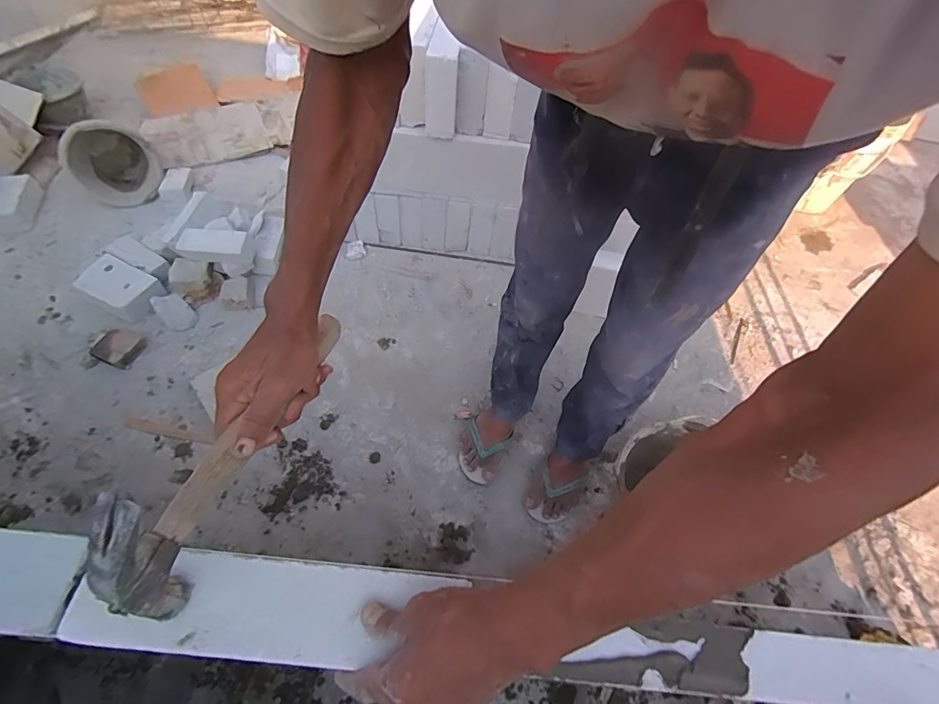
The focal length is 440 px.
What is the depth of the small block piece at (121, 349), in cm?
122.7
